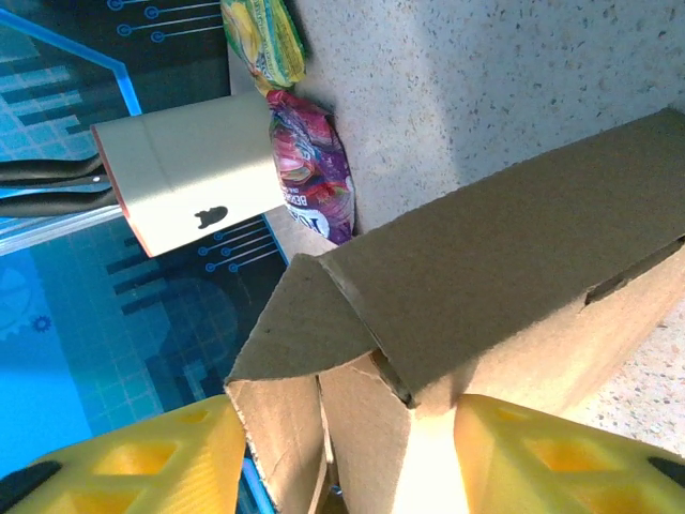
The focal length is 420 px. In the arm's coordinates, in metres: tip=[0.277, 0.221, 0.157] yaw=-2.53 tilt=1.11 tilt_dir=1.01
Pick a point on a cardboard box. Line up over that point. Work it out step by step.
Cardboard box: pixel (512, 289)
Spot straight below the gripper: (366, 408)
Error right in the picture: about -0.002 m
Error up in the picture: about 0.018 m
Picture right, in the arm's axes = (cos(yaw), sin(yaw)) = (cos(-2.53), sin(-2.53)) = (-0.819, -0.574)
Picture up, in the arm's axes = (-sin(yaw), cos(yaw)) = (0.574, -0.819)
Move = error right * picture right + error up * picture up = -0.002 * (-0.819, -0.574) + 0.018 * (0.574, -0.819) = (0.012, -0.014) m
Goal = tip + move = (0.277, 0.221) + (0.012, -0.014) = (0.289, 0.207) m
Length of the move = sqrt(0.012^2 + (-0.014)^2) = 0.018 m
Lined up before moving (within 0.02 m)? 0.018 < 0.02, so yes
